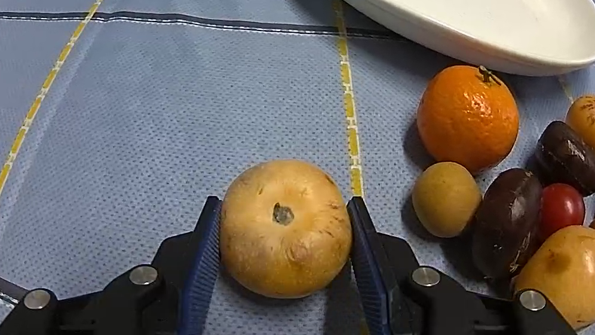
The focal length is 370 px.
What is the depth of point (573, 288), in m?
0.082
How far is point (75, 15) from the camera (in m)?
0.206
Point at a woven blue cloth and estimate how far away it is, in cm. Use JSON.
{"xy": [100, 76], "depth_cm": 17.3}
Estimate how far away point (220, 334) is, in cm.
10.5
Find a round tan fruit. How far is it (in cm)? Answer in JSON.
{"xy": [285, 225], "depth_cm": 10.2}
